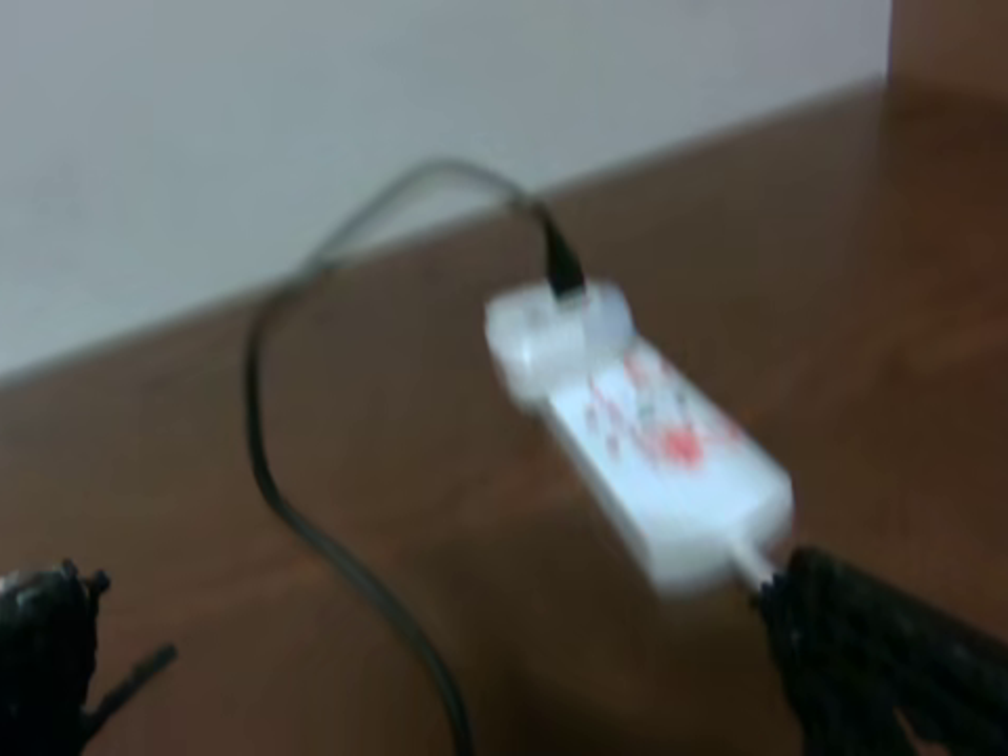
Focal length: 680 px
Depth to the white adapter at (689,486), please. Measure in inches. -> 10.5 inches.
